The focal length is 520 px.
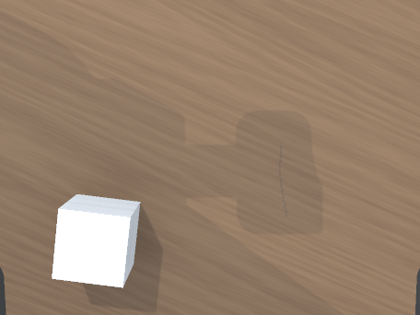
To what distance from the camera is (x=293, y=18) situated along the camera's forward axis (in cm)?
18.1

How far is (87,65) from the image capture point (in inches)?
7.21

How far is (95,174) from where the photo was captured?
18.8cm

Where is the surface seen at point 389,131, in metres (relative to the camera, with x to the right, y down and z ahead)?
(0.063, -0.009, 0.186)

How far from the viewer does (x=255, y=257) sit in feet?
0.630

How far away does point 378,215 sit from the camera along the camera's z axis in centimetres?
19.0

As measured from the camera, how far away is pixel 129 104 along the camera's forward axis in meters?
0.185

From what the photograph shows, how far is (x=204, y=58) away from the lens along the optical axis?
183 millimetres

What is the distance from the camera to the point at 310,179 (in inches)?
7.40

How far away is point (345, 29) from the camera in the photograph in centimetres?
18.1
